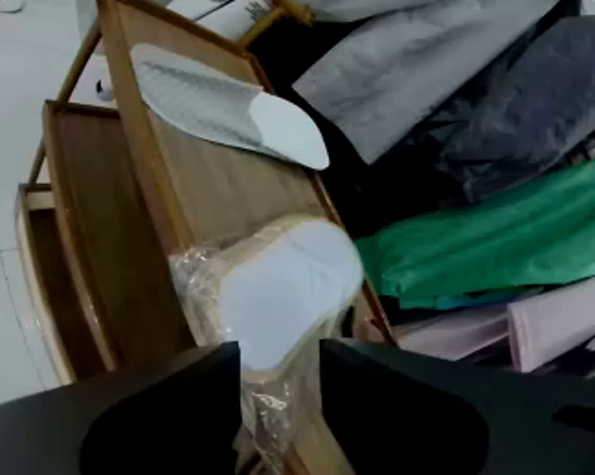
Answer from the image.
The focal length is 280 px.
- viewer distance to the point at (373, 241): 490 mm
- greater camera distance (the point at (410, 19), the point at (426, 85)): The point at (426, 85)
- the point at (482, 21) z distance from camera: 350 mm
